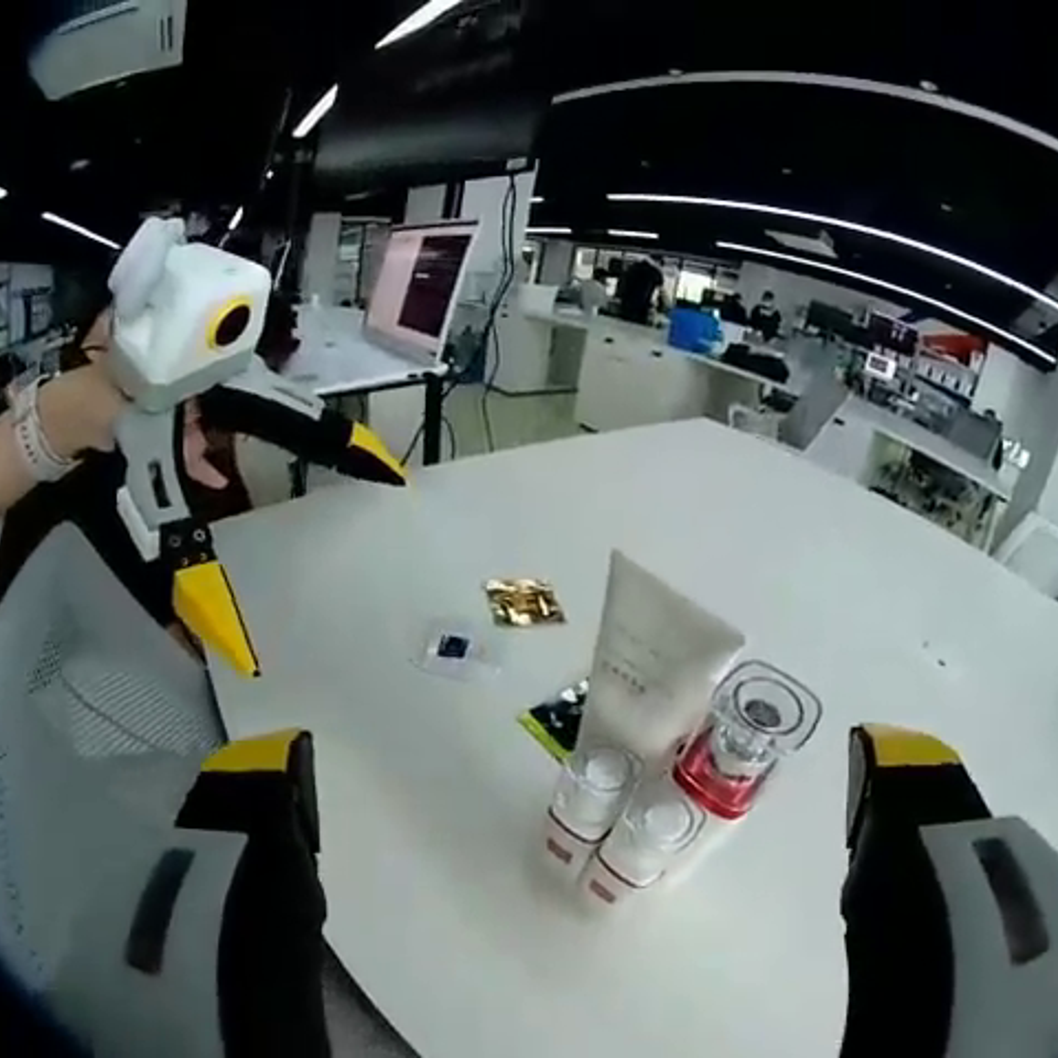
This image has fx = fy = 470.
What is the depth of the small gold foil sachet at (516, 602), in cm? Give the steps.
True size ≈ 6.5 cm
Edge pixels: (490, 602), (558, 602)
Size in pixels = 558 − 490 = 68 px
Distance = focal length × true size / size in pixels = 470 × 6.5 / 68 = 44.9 cm
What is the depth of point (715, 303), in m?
4.707
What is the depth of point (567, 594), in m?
0.455
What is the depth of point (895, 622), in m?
0.487
